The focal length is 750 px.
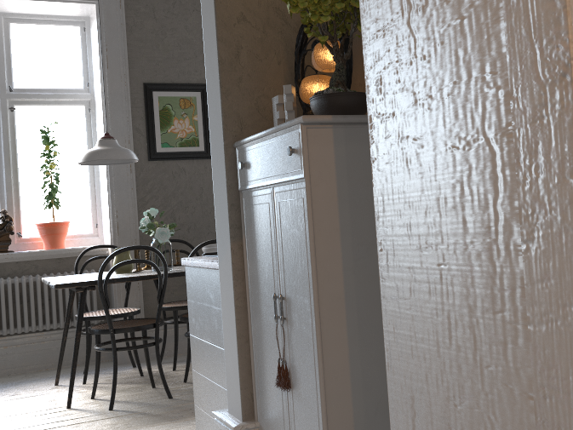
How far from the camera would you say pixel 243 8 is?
2793mm

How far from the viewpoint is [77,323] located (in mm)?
4641

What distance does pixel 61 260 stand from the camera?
6.01 metres

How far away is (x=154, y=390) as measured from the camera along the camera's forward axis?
4828 millimetres

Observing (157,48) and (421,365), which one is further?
(157,48)

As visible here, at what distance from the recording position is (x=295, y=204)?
7.42 ft

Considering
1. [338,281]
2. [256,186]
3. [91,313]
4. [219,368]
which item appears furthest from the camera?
[91,313]

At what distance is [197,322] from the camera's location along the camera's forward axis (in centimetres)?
347

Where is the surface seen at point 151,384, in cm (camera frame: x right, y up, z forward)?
(-84, -107, 490)

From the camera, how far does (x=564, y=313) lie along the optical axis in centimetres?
63

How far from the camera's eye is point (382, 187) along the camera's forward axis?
915 mm

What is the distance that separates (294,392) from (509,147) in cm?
181

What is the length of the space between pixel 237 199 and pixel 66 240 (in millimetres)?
3757

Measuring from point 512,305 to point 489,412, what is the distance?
0.12m

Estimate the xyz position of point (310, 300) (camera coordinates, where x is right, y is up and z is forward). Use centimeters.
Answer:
(7, -25, 220)

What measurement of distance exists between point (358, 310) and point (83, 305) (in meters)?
2.85

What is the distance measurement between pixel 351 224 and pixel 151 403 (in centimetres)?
268

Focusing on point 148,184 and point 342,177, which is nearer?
point 342,177

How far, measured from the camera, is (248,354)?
2.76 meters

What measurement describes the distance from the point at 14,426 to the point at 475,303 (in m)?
4.00

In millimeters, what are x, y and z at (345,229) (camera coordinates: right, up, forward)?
(172, -42, 2198)

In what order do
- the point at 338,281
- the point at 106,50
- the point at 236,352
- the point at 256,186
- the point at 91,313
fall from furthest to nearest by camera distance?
the point at 106,50 → the point at 91,313 → the point at 236,352 → the point at 256,186 → the point at 338,281

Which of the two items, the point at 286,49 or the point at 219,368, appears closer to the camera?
the point at 286,49
